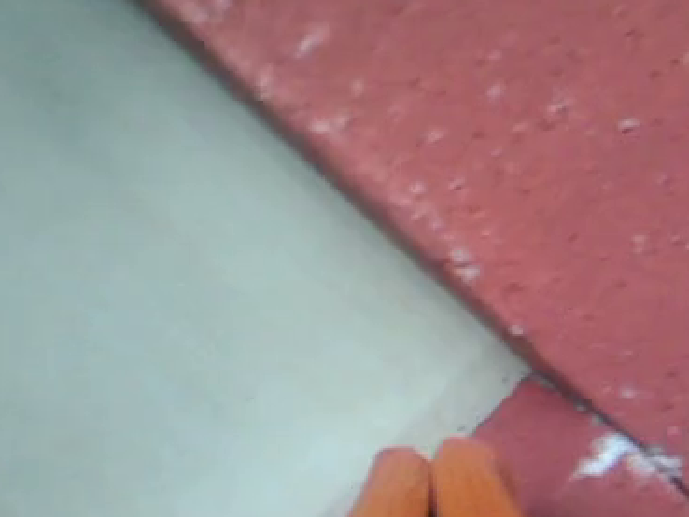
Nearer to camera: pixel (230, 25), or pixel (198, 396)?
pixel (230, 25)
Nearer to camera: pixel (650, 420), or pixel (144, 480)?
pixel (650, 420)
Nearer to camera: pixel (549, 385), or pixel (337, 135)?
pixel (337, 135)
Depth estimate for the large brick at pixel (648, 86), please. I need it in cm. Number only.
14.7
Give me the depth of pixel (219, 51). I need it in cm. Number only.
13.9
